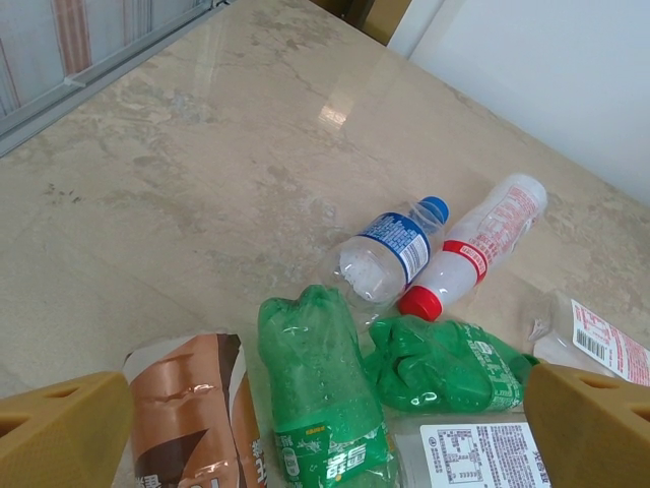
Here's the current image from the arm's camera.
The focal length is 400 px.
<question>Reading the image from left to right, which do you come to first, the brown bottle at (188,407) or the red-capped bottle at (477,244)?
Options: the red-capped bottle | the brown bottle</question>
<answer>the brown bottle</answer>
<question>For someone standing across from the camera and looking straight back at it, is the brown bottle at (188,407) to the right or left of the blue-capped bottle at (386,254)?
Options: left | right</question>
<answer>right</answer>
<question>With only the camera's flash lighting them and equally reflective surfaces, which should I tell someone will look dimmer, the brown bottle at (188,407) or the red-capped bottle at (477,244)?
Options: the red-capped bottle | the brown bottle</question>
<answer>the red-capped bottle</answer>
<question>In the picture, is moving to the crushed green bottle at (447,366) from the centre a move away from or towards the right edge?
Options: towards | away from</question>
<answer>towards</answer>
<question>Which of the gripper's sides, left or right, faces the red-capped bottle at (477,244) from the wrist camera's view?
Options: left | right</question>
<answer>right</answer>
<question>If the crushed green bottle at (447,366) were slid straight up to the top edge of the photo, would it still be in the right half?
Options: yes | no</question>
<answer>yes</answer>
